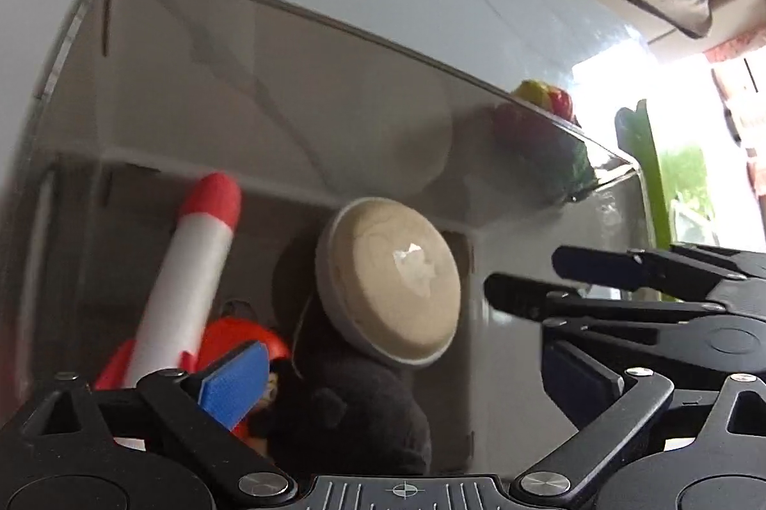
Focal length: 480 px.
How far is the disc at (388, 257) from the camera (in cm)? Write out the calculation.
Real size ≈ 8.9 cm
Edge pixels: (388, 199), (388, 360)
Size in the image = 360 − 199 = 161 px
Distance = focal length × real size / size in the image = 480 × 8.9 / 161 = 26.5 cm
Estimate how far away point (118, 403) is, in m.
0.080
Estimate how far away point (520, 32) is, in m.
0.479
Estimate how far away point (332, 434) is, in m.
0.208
